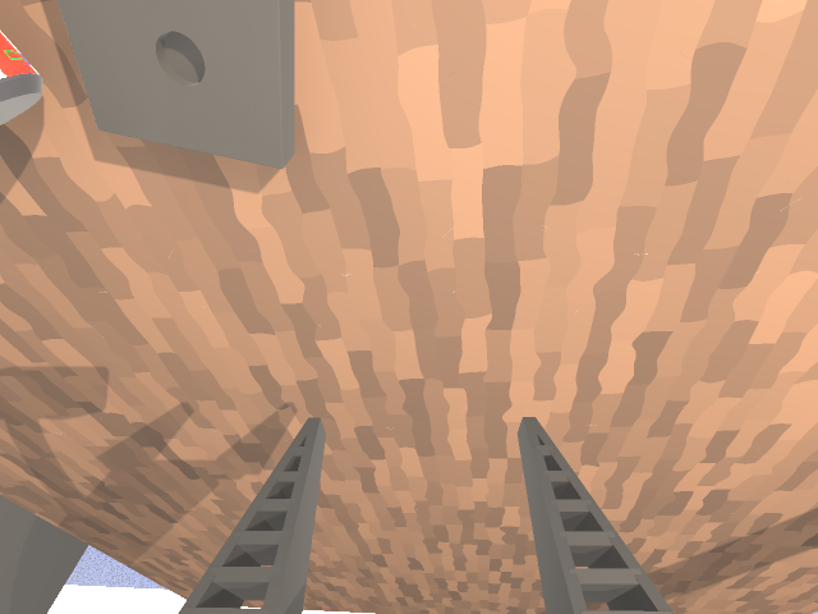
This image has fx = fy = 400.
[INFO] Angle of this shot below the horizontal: 49°
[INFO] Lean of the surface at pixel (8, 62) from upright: 15°
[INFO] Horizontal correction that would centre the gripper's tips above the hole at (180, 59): 4.8 inches
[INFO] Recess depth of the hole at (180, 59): 0.2 inches
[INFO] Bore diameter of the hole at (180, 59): 0.7 inches
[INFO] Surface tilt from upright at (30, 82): 16°
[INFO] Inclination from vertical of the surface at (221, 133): 90°
